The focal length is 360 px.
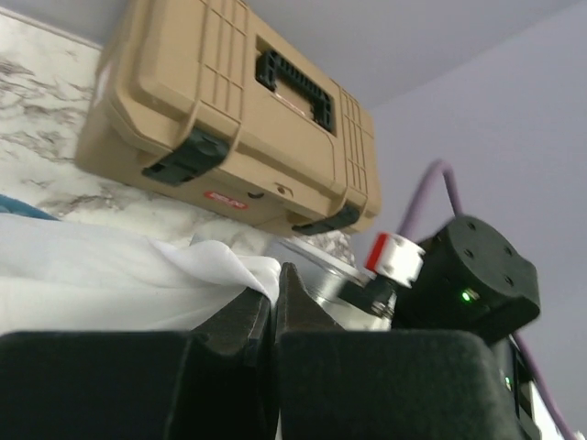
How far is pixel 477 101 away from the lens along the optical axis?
0.76 metres

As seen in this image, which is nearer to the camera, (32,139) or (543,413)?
(543,413)

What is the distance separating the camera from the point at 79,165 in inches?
17.90

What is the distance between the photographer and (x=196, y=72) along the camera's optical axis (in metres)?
0.37

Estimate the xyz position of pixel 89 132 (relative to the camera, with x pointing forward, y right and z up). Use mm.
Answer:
(424, -247, 110)

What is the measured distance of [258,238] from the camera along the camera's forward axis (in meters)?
0.68

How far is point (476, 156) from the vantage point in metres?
0.75

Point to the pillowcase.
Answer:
(120,276)

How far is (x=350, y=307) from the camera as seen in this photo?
0.542 ft

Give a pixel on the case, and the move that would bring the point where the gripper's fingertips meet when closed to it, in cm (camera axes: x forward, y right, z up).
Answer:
(230, 120), offset (23.6, -6.4, 13.0)

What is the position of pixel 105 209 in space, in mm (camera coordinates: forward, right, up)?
(477, -255, 20)

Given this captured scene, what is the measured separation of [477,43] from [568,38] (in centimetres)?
15.1

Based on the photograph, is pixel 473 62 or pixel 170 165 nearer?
pixel 170 165

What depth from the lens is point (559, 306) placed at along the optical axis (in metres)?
0.65

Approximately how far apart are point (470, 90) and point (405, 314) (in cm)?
70.3

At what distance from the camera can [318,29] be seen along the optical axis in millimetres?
595

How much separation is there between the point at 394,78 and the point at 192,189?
52.8cm

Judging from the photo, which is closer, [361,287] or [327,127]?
[361,287]

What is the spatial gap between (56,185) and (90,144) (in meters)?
0.08
